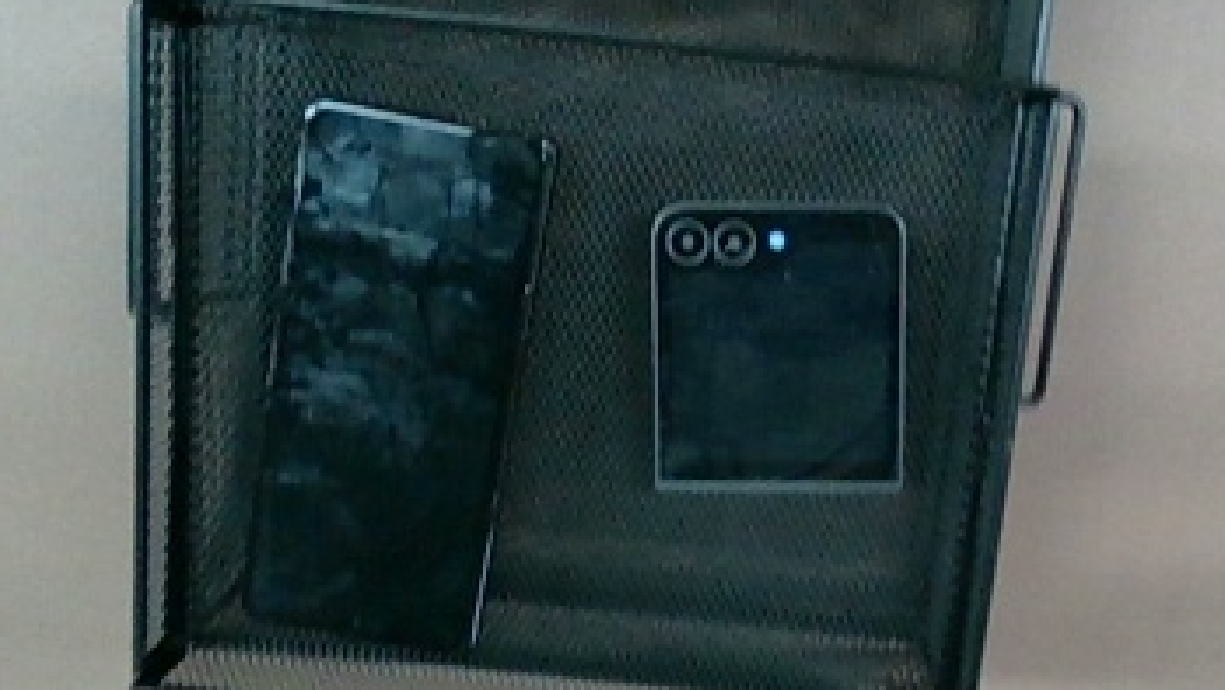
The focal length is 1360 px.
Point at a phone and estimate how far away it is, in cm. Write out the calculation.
Pixel: (418, 218)
Opposite edges: (349, 633), (431, 122)
Apparent span = √((431 − 349)² + (633 − 122)²) = 518 px
Real span ≈ 15.2 cm
Distance from the camera = focal length × real span ÷ apparent span = 1360 × 15.2 ÷ 518 = 39.9 cm
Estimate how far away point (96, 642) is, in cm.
54.8
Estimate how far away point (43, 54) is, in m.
0.50
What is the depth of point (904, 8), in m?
0.50
